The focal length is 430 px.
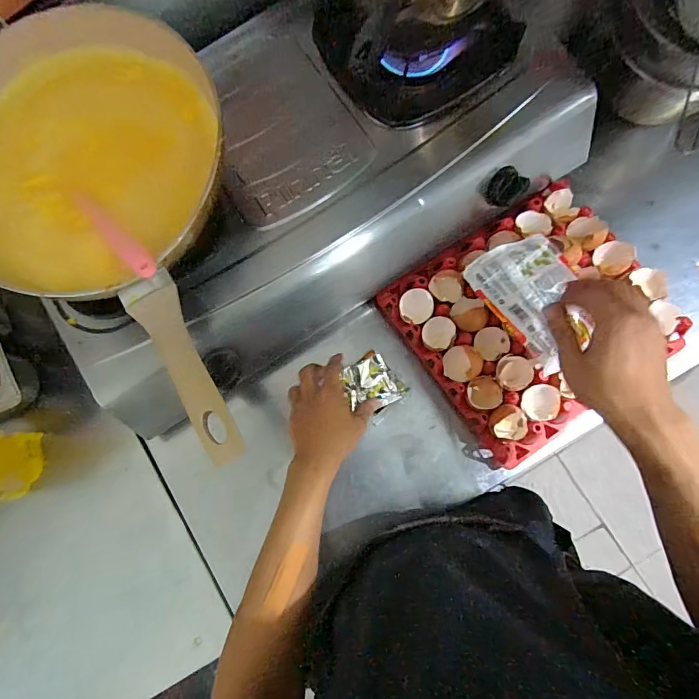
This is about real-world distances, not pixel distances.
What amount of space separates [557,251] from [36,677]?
2.937 feet

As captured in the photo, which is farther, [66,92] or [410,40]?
[410,40]

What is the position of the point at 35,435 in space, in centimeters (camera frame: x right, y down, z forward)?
(-43.3, 12.1, 54.9)

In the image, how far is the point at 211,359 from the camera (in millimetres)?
510

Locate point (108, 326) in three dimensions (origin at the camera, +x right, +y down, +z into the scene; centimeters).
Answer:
(-29.6, -2.5, 51.0)

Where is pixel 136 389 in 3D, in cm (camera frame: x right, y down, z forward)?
(-26.9, 5.2, 51.6)

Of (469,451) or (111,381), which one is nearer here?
(111,381)

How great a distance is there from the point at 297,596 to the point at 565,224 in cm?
54.7

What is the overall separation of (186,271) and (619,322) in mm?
424

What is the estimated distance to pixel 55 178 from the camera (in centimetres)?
44.2

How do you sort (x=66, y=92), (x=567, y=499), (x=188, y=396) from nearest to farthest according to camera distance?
(x=188, y=396) → (x=66, y=92) → (x=567, y=499)

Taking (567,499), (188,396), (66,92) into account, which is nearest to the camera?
(188,396)

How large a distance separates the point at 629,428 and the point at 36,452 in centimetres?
69.0

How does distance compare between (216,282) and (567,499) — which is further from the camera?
(567,499)

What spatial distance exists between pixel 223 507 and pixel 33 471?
27.2 cm

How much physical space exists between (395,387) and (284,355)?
155 millimetres

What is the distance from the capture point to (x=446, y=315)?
1.857 ft

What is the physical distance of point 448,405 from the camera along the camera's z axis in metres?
0.586

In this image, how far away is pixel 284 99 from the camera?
1.867 ft

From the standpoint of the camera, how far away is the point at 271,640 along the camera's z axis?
1.085 ft

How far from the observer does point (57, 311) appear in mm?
484

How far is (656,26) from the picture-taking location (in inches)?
21.61

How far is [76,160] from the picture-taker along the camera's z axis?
445 mm
